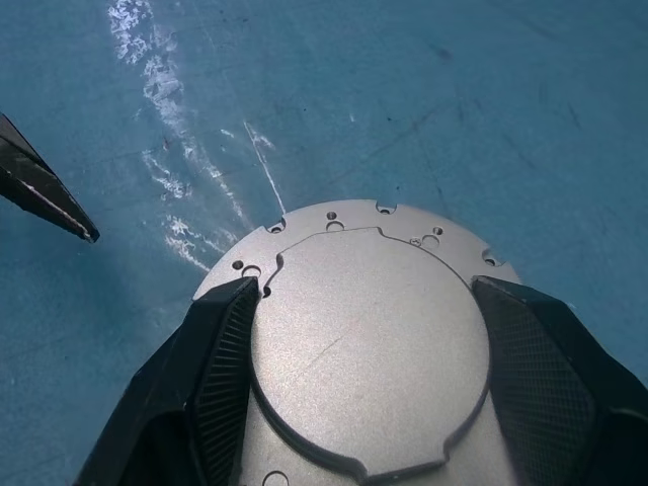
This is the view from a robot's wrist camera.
How wide should I open the fingers to get around the smooth grey round lid? Say it as you would aloud. Answer: Fifty-three millimetres.
Tell me how far into the scene the smooth grey round lid sits, measured from the camera. Say it as you would aloud. Answer: Ninety-one millimetres.
